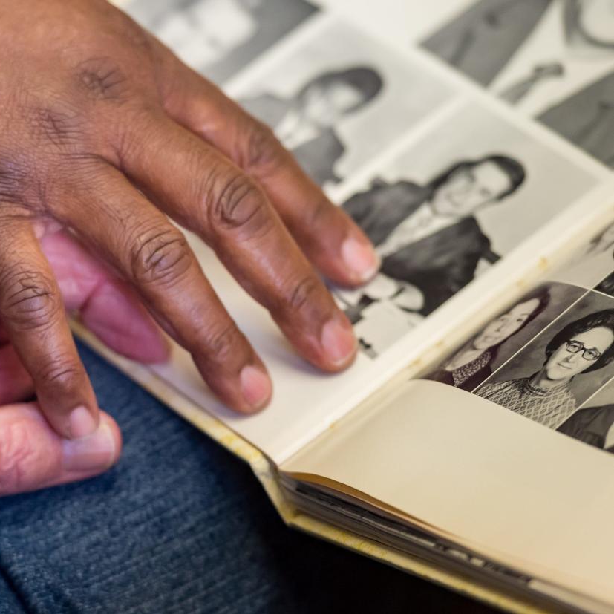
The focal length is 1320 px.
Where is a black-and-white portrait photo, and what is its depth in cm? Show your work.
Position in the image: (451, 217)
Edges: (350, 315), (532, 140)
Apparent size = √((532 − 350)² + (315 − 140)²) = 252 px
Real size ≈ 7.5 cm
Depth = focal length × real size ÷ apparent size = 1320 × 7.5 ÷ 252 = 39.3 cm
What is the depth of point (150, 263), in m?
0.36
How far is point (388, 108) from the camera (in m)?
0.42
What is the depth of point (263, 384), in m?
0.36
